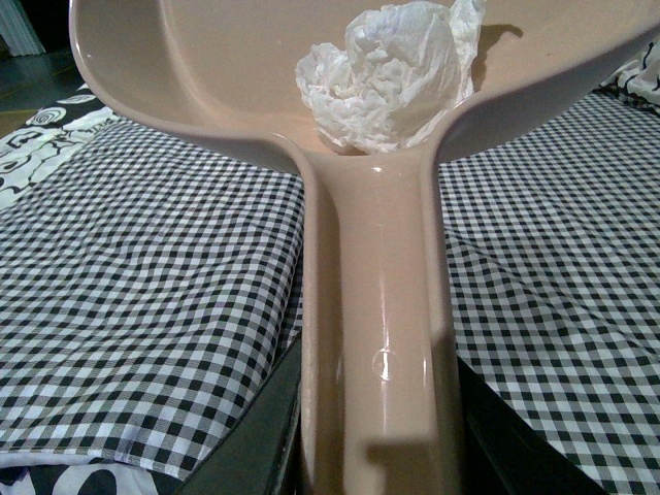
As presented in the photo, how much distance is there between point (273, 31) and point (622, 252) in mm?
586

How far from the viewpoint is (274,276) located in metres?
0.502

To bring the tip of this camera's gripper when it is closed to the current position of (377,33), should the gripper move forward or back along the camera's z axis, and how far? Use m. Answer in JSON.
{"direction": "forward", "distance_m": 0.032}

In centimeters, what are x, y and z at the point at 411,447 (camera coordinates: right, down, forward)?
(1.5, 3.6, 7.6)

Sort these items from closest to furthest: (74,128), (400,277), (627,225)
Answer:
(400,277)
(627,225)
(74,128)

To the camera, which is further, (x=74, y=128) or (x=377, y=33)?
(x=74, y=128)

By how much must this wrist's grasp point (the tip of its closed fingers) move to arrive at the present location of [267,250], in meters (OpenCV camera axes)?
(-0.089, -0.025, 0.430)

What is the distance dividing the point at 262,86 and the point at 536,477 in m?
0.177

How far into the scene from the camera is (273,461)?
63 millimetres

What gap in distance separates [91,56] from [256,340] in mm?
314

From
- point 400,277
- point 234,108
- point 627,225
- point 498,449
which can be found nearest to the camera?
point 498,449

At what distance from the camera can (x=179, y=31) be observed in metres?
0.198

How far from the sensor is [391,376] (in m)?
0.082

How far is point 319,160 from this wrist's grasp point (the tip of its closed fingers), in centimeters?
4.6

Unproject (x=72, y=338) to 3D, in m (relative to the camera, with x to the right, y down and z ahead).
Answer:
(-0.274, 0.092, 0.435)

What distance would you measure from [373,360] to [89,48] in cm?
15.9

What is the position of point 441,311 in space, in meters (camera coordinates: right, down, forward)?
(0.022, 0.011, 0.079)

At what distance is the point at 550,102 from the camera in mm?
100

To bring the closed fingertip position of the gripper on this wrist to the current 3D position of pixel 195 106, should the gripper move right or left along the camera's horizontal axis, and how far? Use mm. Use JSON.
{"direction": "left", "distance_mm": 70}

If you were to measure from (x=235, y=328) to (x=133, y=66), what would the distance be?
29.3 centimetres

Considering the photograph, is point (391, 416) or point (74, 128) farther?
point (74, 128)

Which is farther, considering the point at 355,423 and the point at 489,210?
the point at 489,210

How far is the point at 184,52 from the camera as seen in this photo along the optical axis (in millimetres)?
196

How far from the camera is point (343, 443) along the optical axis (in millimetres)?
79

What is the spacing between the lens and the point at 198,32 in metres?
0.197

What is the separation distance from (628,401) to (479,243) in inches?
10.92

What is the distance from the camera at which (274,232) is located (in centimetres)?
56.6
